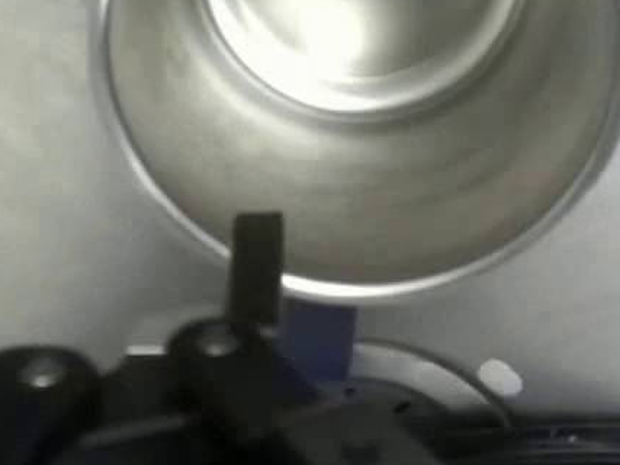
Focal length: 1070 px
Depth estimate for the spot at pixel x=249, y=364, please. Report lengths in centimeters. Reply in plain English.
Relative to the camera, the spot at pixel x=249, y=364 sits at a depth of 11.9 centimeters.

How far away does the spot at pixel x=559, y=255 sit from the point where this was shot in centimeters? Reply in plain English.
From the viewpoint of this photo, the spot at pixel x=559, y=255 is 27.9 centimeters away.

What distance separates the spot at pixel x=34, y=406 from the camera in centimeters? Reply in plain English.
Seen from the camera, the spot at pixel x=34, y=406 lies at a depth of 10.9 centimeters.

